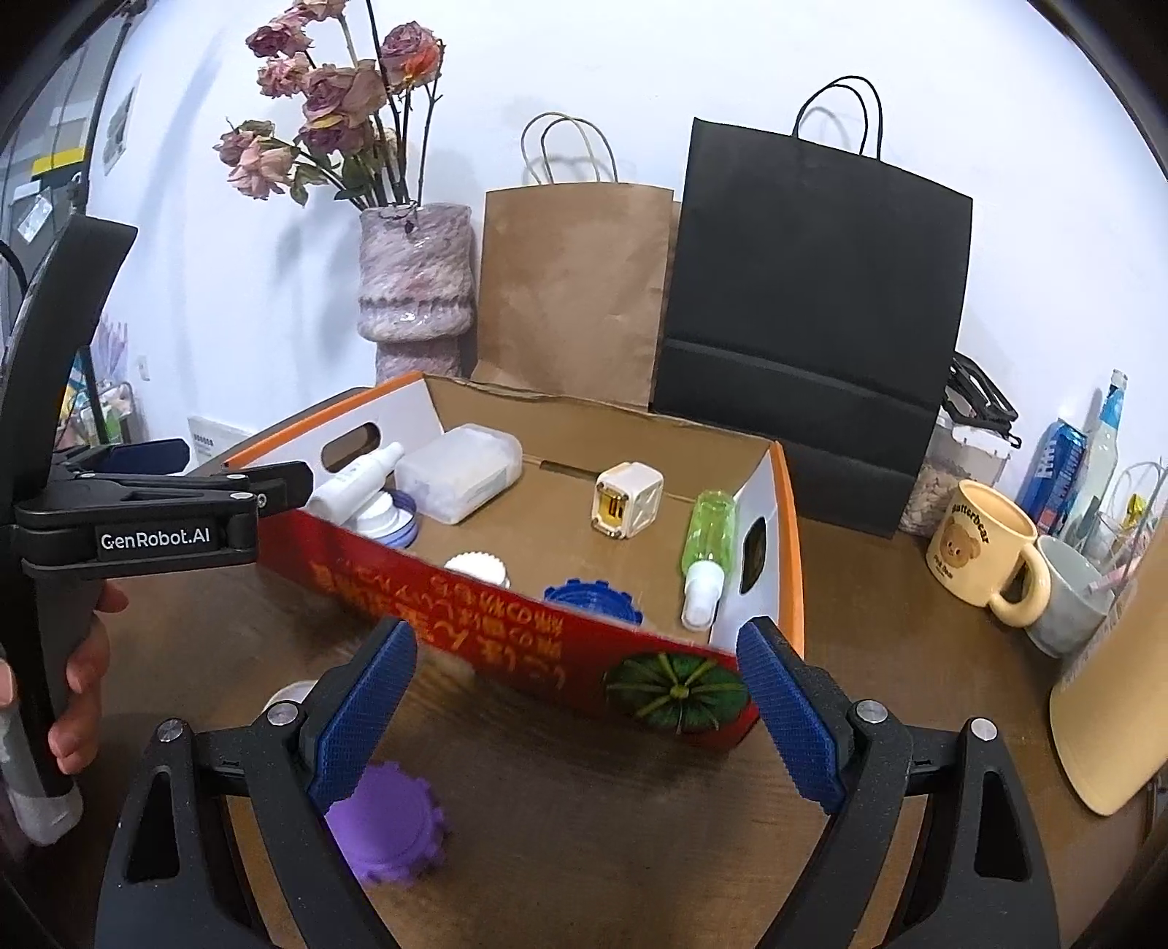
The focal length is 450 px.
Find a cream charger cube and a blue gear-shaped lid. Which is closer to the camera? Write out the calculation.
Cream charger cube: pixel (630, 501), depth ≈ 29.4 cm
Blue gear-shaped lid: pixel (588, 596), depth ≈ 23.1 cm
Comparison: 23.1 < 29.4
Closer to the camera: blue gear-shaped lid
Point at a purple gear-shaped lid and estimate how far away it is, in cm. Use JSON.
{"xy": [387, 825], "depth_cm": 11.7}
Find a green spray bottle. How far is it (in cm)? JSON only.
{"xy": [705, 548], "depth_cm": 26.7}
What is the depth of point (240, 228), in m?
0.54
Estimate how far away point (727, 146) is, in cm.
25.9
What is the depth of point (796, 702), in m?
0.07
